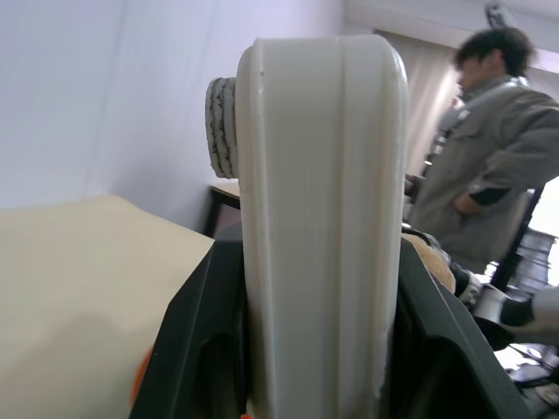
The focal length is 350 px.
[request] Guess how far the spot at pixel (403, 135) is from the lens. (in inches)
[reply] 2.4 inches.
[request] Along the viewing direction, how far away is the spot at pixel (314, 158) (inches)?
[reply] 2.4 inches.
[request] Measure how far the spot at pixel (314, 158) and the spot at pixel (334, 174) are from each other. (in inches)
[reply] 0.2 inches.
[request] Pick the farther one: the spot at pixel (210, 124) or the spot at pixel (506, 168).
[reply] The spot at pixel (506, 168).
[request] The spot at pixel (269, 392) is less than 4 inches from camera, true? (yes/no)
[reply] Yes.
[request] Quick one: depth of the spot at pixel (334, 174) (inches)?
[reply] 2.4 inches.
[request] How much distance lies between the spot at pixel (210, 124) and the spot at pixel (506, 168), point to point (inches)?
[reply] 46.3 inches.
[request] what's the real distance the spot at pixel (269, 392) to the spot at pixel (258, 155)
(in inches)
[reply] 1.7 inches.
